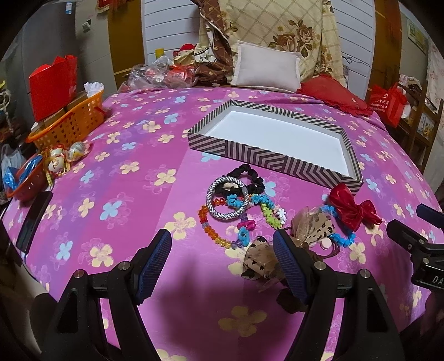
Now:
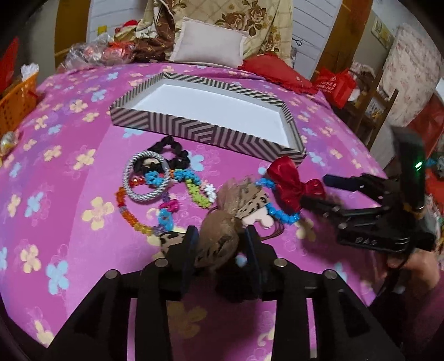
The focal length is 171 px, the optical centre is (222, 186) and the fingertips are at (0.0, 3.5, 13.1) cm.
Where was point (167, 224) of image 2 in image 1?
[244, 240]
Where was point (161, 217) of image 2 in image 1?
[240, 234]
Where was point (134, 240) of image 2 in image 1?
[214, 251]
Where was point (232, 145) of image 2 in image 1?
[300, 173]
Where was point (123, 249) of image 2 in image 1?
[203, 258]
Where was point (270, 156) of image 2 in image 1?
[332, 184]
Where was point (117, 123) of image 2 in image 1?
[194, 147]
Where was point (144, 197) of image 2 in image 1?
[225, 216]
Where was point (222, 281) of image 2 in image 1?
[281, 291]
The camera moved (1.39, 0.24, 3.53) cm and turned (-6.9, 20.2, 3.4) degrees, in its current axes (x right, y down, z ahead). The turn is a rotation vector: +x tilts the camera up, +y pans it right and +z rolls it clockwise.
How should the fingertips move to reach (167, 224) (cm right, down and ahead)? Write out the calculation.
In image 1: (244, 240)
Lens distortion: too large to triangulate
Depth by eye ~ 15.3 cm
Right of the camera ~ -5.2 cm
Down from the camera ~ 3.6 cm
From the fingertips = (right, down, depth) - fingertips = (-5.2, 3.6, 15.3) - (0.0, 3.5, 13.1) = (-5.2, 0.1, 2.2) cm
Is that point where the fingertips would close? no
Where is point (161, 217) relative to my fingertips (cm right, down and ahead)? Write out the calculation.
In image 1: (240, 234)
Lens distortion: too large to triangulate
Depth by eye ~ 15.1 cm
Right of the camera ~ -5.7 cm
Down from the camera ~ 2.9 cm
From the fingertips = (right, down, depth) - fingertips = (-5.7, 2.9, 15.1) - (0.0, 3.5, 13.1) = (-5.7, -0.6, 2.0) cm
Is that point where the fingertips would close? no
